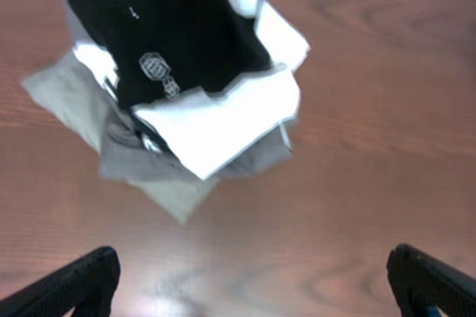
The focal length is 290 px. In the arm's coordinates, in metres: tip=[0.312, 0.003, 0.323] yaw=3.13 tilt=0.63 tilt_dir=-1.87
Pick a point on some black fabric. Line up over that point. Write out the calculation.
Black fabric: at (202, 38)
Spot straight below the gripper: (205, 213)
Offset right in the image ≈ -0.017 m
Offset up in the image ≈ 0.175 m
Image right, in the arm's axes = (cos(yaw), sin(yaw)) = (cos(3.13), sin(3.13)) = (-1.000, 0.012)
Image up, in the arm's axes = (-sin(yaw), cos(yaw)) = (-0.012, -1.000)
Move = offset right * image right + offset up * image up = -0.017 * (-1.000, 0.012) + 0.175 * (-0.012, -1.000) = (0.015, -0.175) m
Goal = tip + move = (0.312, 0.003) + (0.015, -0.175) = (0.327, -0.172) m
Length of the move = sqrt(0.015^2 + (-0.175)^2) = 0.176 m
Lined up before the move (within 0.02 m)? 0.176 >= 0.02, so no
